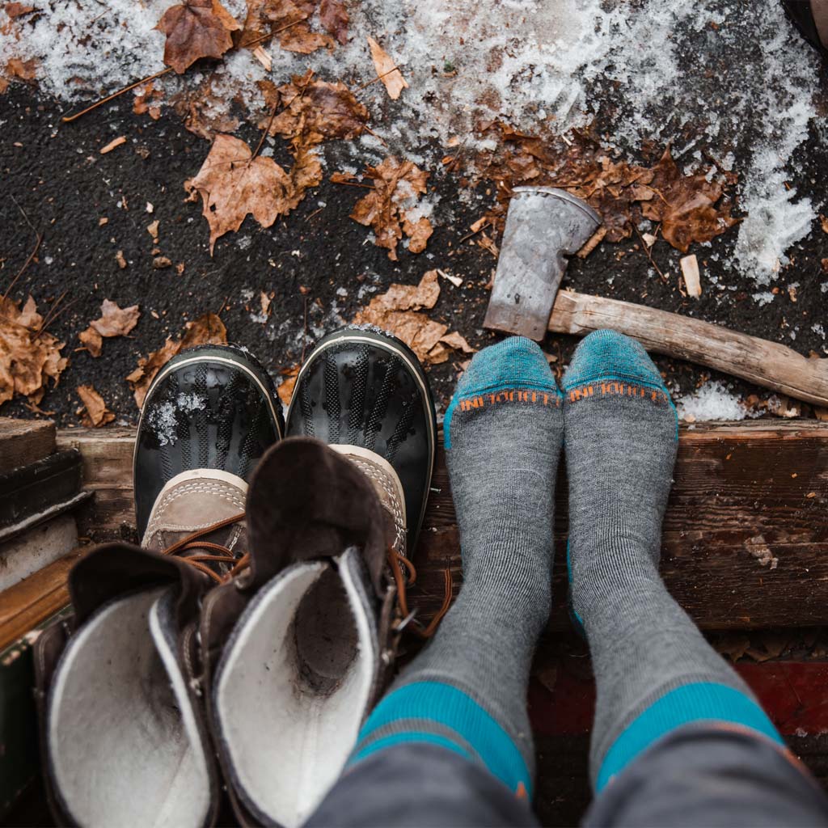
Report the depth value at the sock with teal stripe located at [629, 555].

71 cm

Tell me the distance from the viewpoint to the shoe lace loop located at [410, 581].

72 cm

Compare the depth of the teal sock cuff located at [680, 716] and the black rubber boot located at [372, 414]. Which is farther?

the black rubber boot

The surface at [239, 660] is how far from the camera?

56 cm

